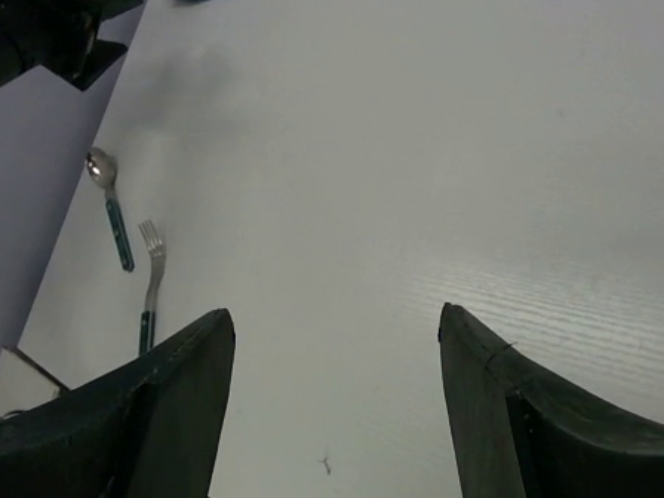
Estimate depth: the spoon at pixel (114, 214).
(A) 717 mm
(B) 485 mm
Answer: (A) 717 mm
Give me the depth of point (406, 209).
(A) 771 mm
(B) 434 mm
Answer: (B) 434 mm
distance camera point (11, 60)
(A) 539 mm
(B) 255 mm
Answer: (A) 539 mm
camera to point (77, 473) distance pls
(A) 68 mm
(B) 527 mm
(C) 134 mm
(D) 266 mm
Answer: (A) 68 mm
